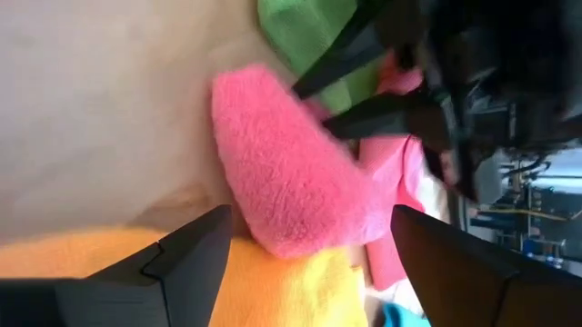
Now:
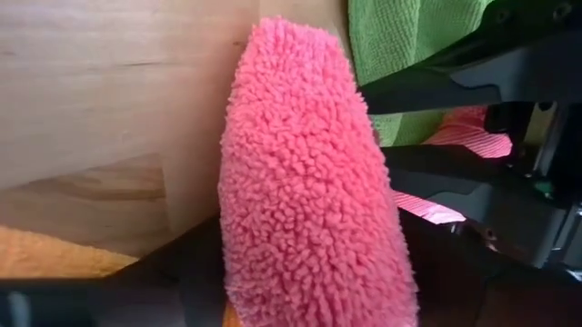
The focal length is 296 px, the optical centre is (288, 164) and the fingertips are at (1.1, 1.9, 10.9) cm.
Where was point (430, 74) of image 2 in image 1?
[327, 60]
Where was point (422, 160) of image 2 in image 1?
[359, 112]
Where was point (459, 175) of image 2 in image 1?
[384, 113]
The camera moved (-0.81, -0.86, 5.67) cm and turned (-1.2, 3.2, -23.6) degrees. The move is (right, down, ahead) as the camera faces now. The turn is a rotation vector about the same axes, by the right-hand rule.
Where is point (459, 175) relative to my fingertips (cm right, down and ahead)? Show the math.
Same point in image 1: (384, 113)
Lens distortion: small
With the camera's turn undone = (384, 113) rotated by (1.2, -3.2, 23.6) degrees = (380, 147)
Disparity in x = 380 - 459 = -79 px
Pixels from centre = 380 - 288 = 92 px
Depth = (focal length * move right - pixels from centre * move ahead) / disparity = (296 * (-0.81) - 92 * 5.67) / (-79) = (-239.76 - 521.64) / (-79) = -761.4 / (-79) = 9.6 cm
Right of the camera = (x - centre x) * depth / focal length = (459 - 288) * 9.6 / 296 = 5.5 cm
Down from the camera = (y - centre y) * depth / focal length = (175 - 164) * 9.6 / 296 = 0.4 cm
From the fingertips = (right, down, depth) - fingertips = (5.5, 0.4, 9.6) - (1.1, 1.9, 10.9) = (4.4, -1.5, -1.3) cm
Between the fingers? no
